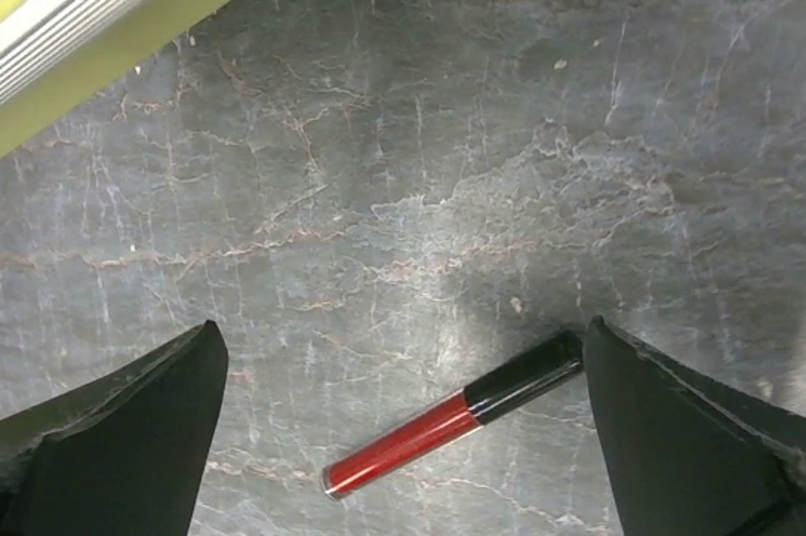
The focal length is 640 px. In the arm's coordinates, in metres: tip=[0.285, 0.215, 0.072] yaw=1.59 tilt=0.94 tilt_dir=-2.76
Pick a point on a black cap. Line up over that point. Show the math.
Black cap: pixel (525, 373)
Going straight down, the gripper lands at: (490, 311)
Offset right in the image ~ 0.015 m
Offset up in the image ~ -0.016 m
Image right, in the arm's axes = (cos(yaw), sin(yaw)) = (cos(1.59), sin(1.59)) = (-0.019, 1.000)
Image up, in the arm's axes = (-sin(yaw), cos(yaw)) = (-1.000, -0.019)
Move = offset right * image right + offset up * image up = 0.015 * (-0.019, 1.000) + (-0.016) * (-1.000, -0.019) = (0.016, 0.015) m
Goal = tip + move = (0.285, 0.215) + (0.016, 0.015) = (0.301, 0.230) m
Distance to move = sqrt(0.016**2 + 0.015**2) = 0.022 m
Already lined up (within 0.02 m)? 0.022 >= 0.02, so no
